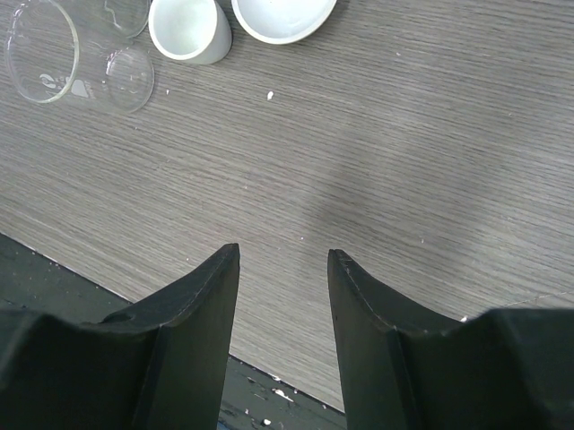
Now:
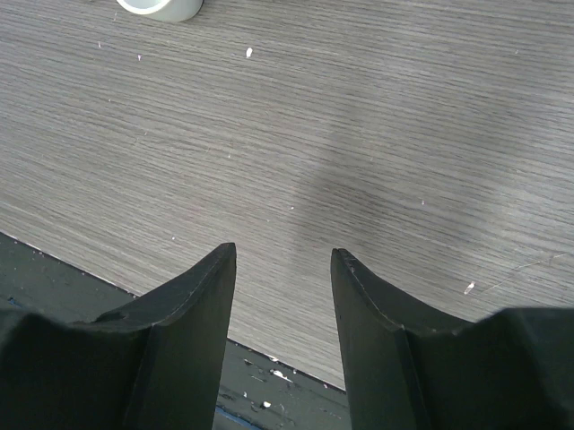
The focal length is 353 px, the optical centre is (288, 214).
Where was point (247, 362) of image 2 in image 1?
[250, 380]
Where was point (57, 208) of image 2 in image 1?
[77, 223]
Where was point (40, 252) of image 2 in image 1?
[57, 264]
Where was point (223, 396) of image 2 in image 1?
[225, 412]
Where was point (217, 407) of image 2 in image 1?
[219, 422]
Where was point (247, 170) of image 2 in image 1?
[261, 201]
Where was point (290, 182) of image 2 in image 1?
[301, 214]
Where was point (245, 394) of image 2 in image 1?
[246, 411]
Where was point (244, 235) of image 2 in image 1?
[255, 260]
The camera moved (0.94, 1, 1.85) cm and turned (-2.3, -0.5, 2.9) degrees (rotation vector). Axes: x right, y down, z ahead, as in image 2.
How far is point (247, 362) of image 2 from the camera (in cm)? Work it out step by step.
In image 1: (250, 380)
Lens distortion: small
Corrected for the turn = (250, 380) rotated by (2.3, 0.5, -2.9) degrees = (262, 364)
Parallax in x = 262 - 247 = 15 px
Pixels from centre = 262 - 288 = -26 px
Depth = (focal length * move right - pixels from centre * move ahead) / parallax = (353 * 0.94 - (-26) * 1.85) / 15 = (331.82 - (-48.1)) / 15 = 379.92 / 15 = 25.3 cm
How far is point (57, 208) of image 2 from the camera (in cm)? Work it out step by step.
In image 1: (77, 223)
Lens distortion: small
Corrected for the turn = (77, 223) rotated by (2.3, 0.5, -2.9) degrees = (82, 219)
Parallax in x = 82 - 57 = 25 px
Pixels from centre = 82 - 288 = -206 px
Depth = (focal length * move right - pixels from centre * move ahead) / parallax = (353 * 0.94 - (-206) * 1.85) / 25 = (331.82 - (-381.1)) / 25 = 712.92 / 25 = 28.5 cm
